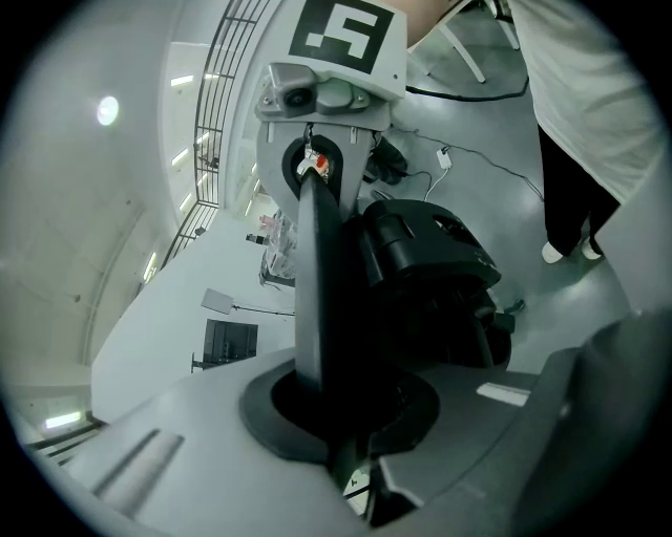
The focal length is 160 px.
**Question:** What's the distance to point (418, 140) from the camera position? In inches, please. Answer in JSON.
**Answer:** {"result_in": 50.5}

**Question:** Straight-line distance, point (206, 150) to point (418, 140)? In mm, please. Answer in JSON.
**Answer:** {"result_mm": 5427}

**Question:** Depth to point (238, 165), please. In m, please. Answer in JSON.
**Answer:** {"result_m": 3.557}

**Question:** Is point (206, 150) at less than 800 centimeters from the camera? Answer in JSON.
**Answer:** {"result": true}

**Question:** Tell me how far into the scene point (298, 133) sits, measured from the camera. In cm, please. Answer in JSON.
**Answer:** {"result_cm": 10.2}

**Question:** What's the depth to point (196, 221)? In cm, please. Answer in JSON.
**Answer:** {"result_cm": 417.4}

